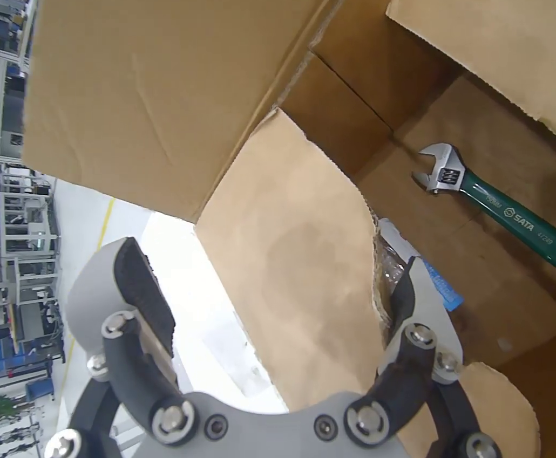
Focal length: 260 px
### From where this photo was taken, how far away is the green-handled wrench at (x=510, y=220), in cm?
about 19.8 centimetres

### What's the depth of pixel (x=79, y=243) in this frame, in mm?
about 3154 millimetres

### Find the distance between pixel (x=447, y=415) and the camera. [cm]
about 6.8 centimetres

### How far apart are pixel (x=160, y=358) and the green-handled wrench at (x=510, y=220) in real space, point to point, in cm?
about 25.6 centimetres

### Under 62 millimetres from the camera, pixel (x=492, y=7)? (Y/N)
N

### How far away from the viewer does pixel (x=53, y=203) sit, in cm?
about 419.0 centimetres

